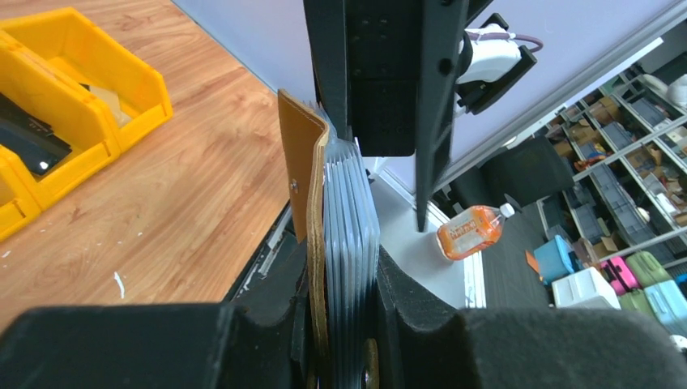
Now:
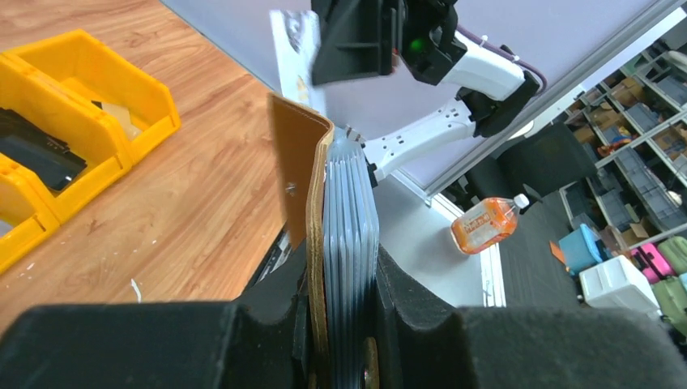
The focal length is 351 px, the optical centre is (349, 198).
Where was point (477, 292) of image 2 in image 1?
[460, 298]
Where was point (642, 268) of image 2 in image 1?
[611, 280]
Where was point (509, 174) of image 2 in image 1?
[491, 184]
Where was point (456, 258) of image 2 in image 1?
[441, 263]
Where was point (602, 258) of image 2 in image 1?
[574, 269]
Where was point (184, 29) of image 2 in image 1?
[178, 16]
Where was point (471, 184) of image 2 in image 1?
[455, 191]
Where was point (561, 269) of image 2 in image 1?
[535, 278]
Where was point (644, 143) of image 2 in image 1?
[617, 160]
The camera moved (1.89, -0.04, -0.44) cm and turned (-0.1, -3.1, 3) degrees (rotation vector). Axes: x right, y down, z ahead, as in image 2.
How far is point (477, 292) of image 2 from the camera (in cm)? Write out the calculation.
Same point in image 1: (460, 298)
Lens distortion: small
Without the rotation = (460, 298) rotated by (0.1, 3.1, -3) degrees = (486, 293)
Shift in x = 486 − 477 = 9 px, too small to triangulate
Depth by eye ≈ 85.8 cm
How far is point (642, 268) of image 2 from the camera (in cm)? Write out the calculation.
Same point in image 1: (611, 280)
Lens distortion: small
Without the rotation = (611, 280) rotated by (0.1, 3.1, -3) degrees = (646, 268)
Shift in x = 646 − 642 = 4 px, too small to triangulate
Depth by eye ≈ 340.3 cm
